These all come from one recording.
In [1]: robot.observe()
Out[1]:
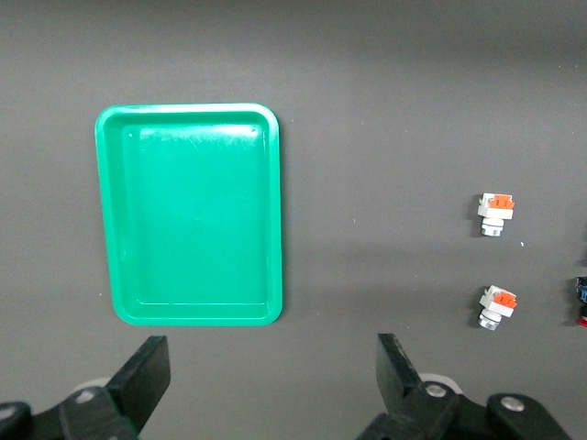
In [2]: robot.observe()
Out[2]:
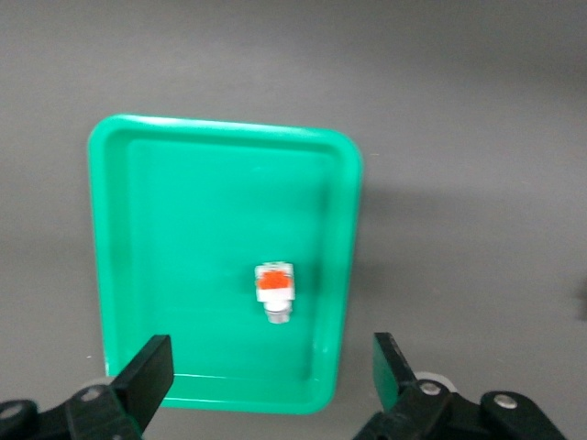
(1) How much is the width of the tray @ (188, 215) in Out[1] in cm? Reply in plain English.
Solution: Around 26.7 cm, I'd say.
